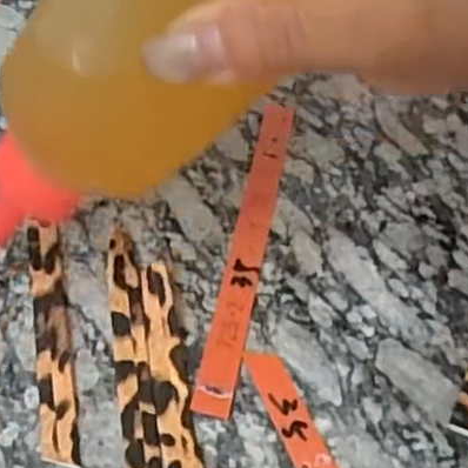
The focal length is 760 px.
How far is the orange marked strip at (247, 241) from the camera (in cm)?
27.5
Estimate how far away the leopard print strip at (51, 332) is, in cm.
24.9
